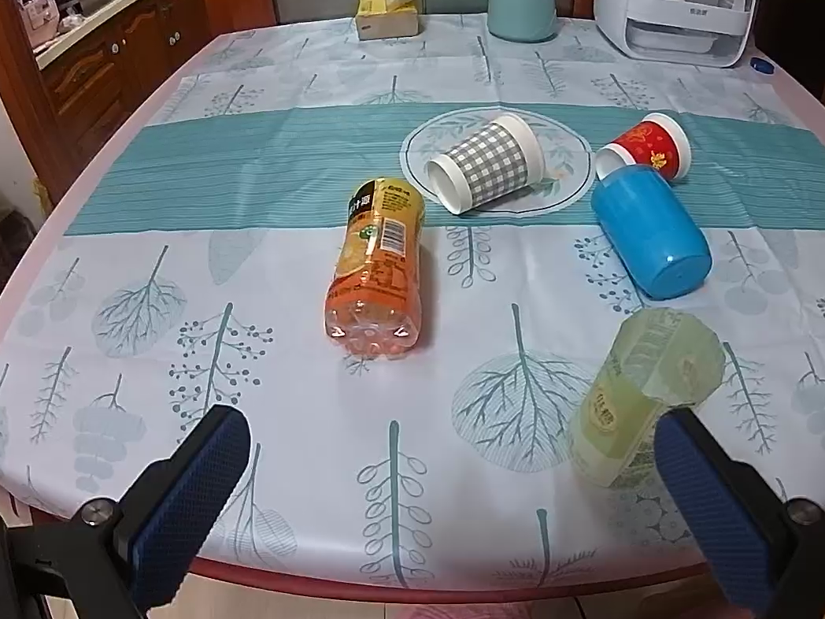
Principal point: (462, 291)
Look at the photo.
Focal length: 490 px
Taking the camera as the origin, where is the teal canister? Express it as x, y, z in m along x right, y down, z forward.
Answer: (0.111, -0.419, 0.702)
